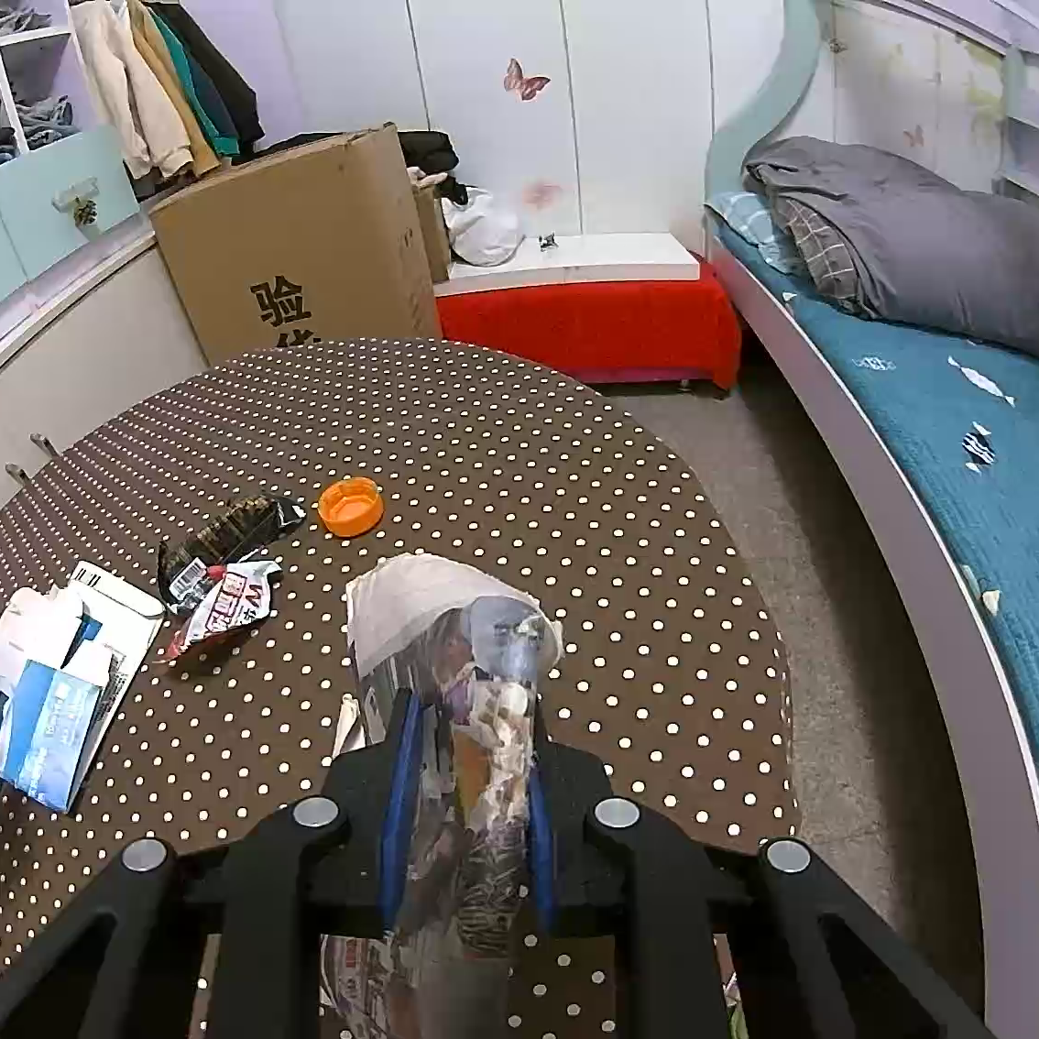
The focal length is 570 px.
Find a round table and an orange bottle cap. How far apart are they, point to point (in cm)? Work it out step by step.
Round table: pixel (519, 432), depth ≈ 28.6 cm
Orange bottle cap: pixel (352, 507), depth ≈ 25.3 cm
Offset across the image ≈ 9.0 cm
Depth offset = 28.6 - 25.3 = 3.3 cm
Straight-line distance = √(offset across the image² + depth offset²) = √(9.0² + 3.3²) = 9.6 cm
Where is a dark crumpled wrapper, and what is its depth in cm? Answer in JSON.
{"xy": [226, 541], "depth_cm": 24.9}
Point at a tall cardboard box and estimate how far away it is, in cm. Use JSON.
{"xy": [309, 248], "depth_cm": 86.2}
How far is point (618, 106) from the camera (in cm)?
110.1
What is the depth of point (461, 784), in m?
0.101
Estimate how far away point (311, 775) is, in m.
0.181
